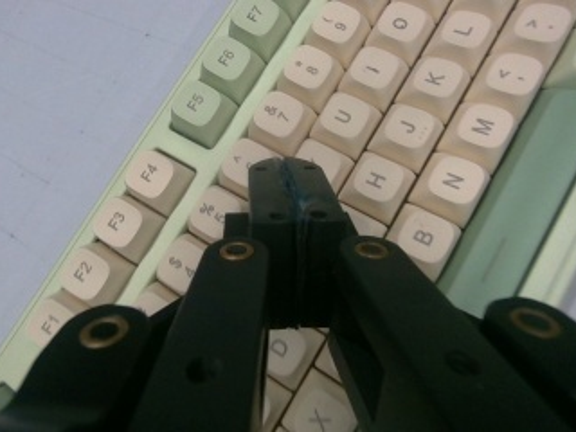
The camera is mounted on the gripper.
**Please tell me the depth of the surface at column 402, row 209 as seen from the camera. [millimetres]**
157 millimetres

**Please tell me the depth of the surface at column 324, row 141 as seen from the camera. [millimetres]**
170 millimetres

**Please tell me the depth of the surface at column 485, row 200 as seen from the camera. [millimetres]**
157 millimetres

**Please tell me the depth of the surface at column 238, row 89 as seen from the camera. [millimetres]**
176 millimetres

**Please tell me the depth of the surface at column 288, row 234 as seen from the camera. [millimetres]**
92 millimetres

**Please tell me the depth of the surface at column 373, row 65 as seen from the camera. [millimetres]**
174 millimetres

